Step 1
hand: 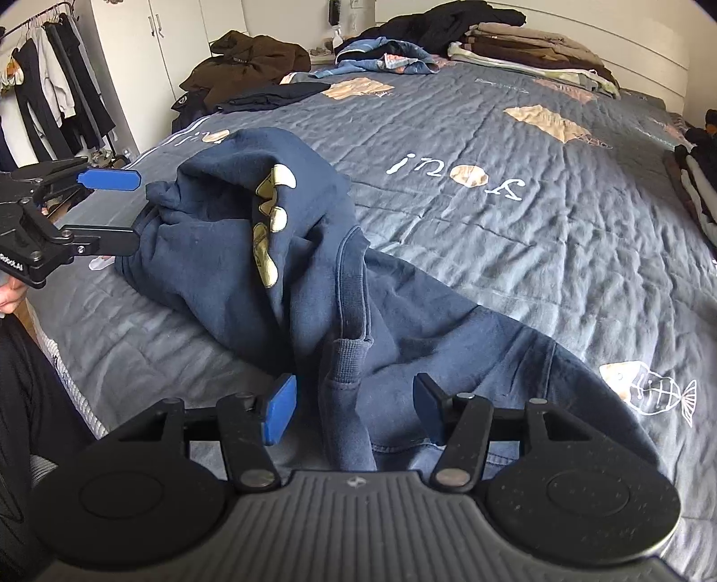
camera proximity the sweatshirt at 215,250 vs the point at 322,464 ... The point at 322,464.
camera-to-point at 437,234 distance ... 14.4 inches.
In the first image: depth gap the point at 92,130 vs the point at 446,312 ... 41.7 inches.
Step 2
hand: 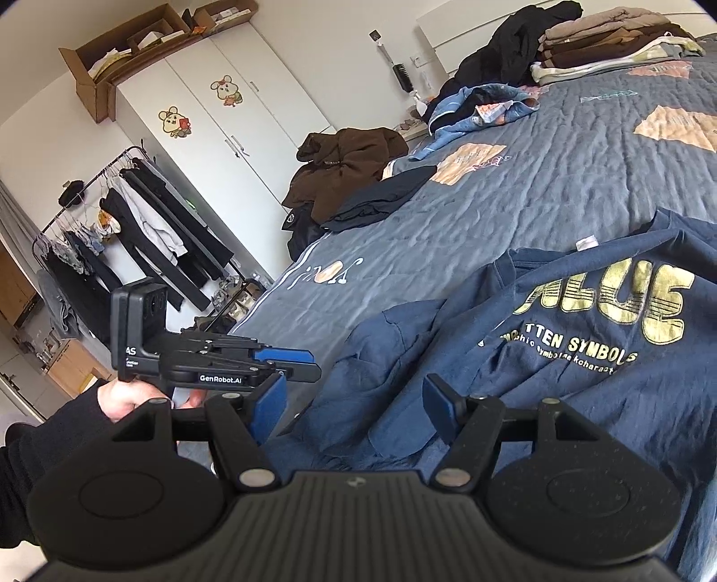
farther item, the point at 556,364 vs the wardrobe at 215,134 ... The wardrobe at 215,134.
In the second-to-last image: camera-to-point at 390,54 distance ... 35.7 inches.
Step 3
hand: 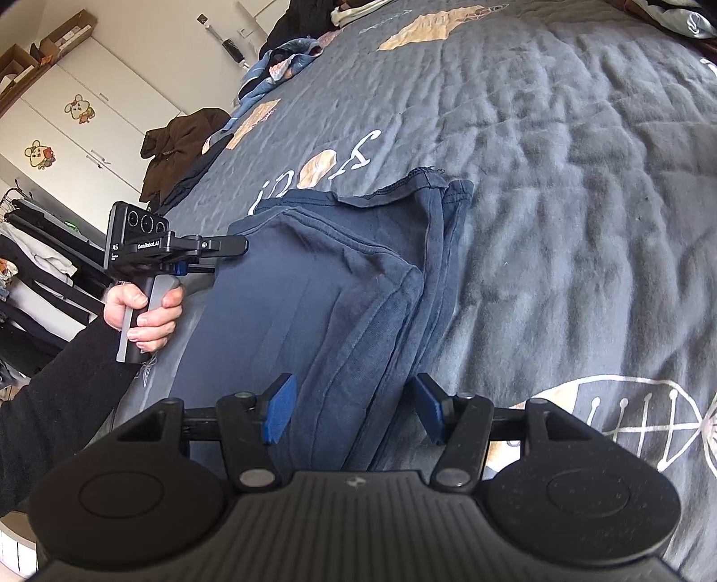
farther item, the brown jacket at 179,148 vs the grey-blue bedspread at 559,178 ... The brown jacket.
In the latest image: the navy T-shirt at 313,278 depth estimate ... 9.5 inches.
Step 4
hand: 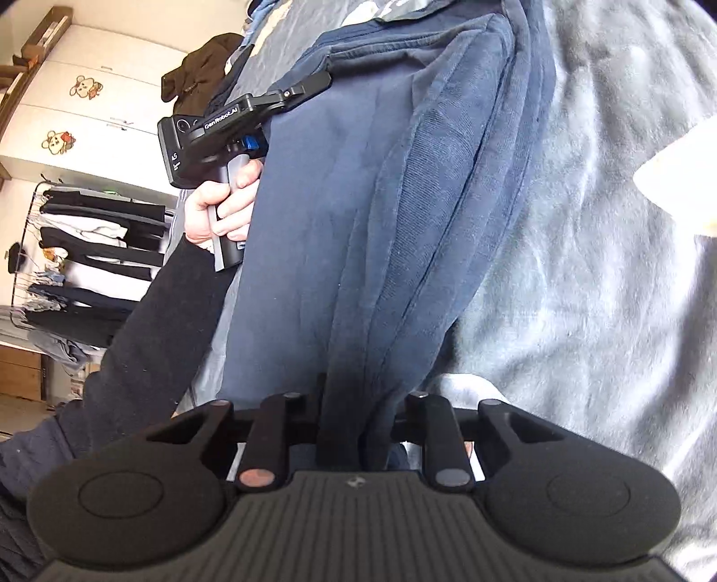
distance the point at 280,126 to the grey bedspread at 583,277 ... 8.9 inches.
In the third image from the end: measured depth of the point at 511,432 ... 3.2 inches.
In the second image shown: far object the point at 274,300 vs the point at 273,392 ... The point at 274,300.
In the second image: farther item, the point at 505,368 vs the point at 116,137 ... The point at 116,137.
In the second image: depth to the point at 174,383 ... 9.9 inches.
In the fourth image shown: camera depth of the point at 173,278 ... 13.4 inches.
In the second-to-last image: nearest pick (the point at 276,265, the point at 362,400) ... The point at 362,400.
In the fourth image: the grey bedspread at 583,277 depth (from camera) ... 4.4 inches.
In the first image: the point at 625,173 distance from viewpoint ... 17.4 inches.
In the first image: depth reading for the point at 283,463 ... 8.3 inches.
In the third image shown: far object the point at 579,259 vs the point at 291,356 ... The point at 291,356.
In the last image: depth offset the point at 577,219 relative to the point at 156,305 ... -8.7 inches.
